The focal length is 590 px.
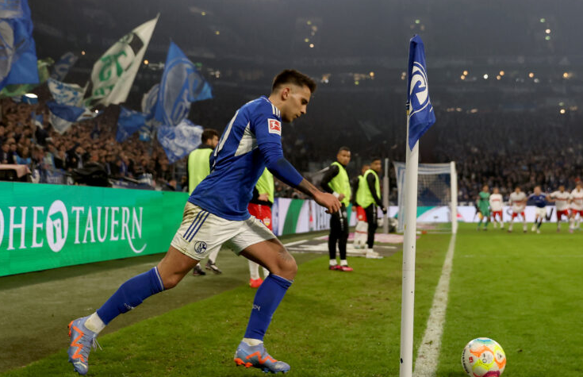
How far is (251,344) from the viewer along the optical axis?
145 inches

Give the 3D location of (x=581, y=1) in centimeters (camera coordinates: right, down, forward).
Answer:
(2069, -1334, 4050)

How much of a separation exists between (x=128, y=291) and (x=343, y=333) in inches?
80.3

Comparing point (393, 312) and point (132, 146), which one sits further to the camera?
point (132, 146)

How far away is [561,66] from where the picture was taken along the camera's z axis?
149 ft

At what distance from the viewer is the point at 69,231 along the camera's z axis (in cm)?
972

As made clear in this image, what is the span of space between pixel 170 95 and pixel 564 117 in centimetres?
4068

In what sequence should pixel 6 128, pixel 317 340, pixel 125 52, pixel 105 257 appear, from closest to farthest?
1. pixel 317 340
2. pixel 105 257
3. pixel 125 52
4. pixel 6 128

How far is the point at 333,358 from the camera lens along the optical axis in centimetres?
421

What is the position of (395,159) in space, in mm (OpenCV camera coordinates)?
(8153, -2302, 45511)

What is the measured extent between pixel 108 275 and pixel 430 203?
71.1 feet

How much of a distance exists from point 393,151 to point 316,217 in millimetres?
22572

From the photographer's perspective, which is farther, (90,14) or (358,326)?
(90,14)

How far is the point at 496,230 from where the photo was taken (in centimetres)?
2495

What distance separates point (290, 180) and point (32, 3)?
3287cm

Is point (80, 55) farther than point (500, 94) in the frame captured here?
No

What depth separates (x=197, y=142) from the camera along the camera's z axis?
15989 millimetres

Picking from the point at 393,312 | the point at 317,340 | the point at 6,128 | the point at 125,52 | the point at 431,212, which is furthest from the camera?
the point at 431,212

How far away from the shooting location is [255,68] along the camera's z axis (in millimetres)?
44212

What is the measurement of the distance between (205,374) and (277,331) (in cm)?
135

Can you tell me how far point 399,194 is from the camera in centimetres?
2067

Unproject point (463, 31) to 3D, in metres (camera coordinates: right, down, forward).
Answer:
(13.47, -12.29, 44.99)

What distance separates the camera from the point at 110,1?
35.6 metres
